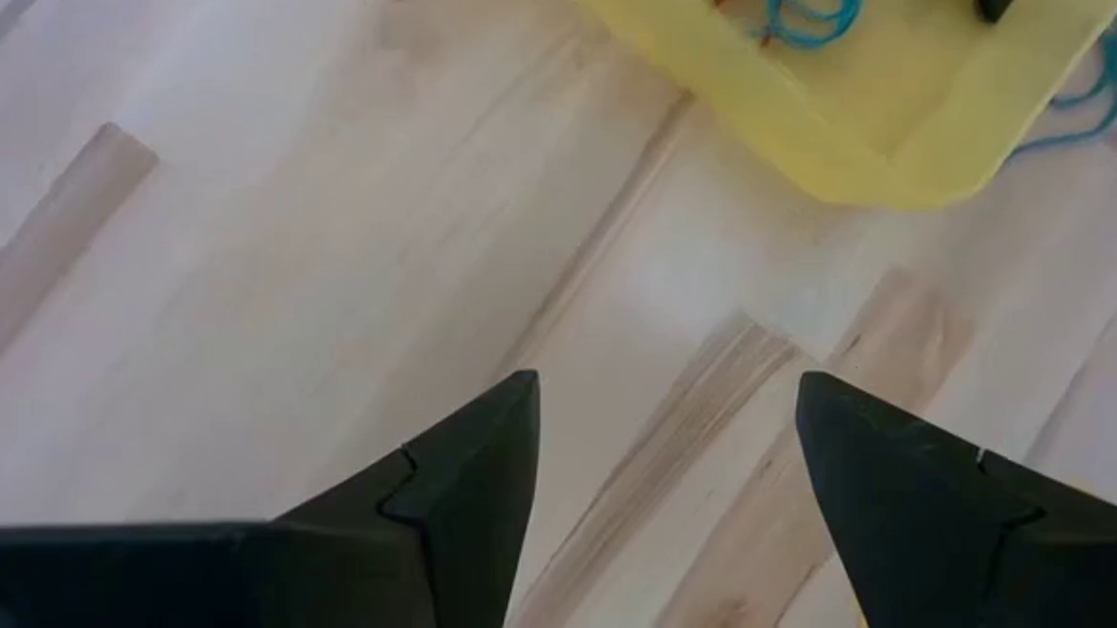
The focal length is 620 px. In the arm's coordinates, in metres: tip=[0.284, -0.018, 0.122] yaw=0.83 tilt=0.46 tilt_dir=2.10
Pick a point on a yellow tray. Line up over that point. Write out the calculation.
Yellow tray: at (888, 115)
Going straight down, the gripper lands at: (599, 371)
Offset right in the image ~ 0.111 m
Offset up in the image ~ 0.097 m
Image right, in the arm's axes = (cos(yaw), sin(yaw)) = (cos(0.83), sin(0.83)) = (0.675, 0.738)
Image up, in the arm's axes = (-sin(yaw), cos(yaw)) = (-0.738, 0.675)
Move = offset right * image right + offset up * image up = 0.111 * (0.675, 0.738) + 0.097 * (-0.738, 0.675) = (0.003, 0.147) m
Target = tip + move = (0.284, -0.018) + (0.003, 0.147) = (0.287, 0.129) m
Length of the move = sqrt(0.003**2 + 0.147**2) = 0.147 m
Already lined up (within 0.02 m)? 0.147 >= 0.02, so no
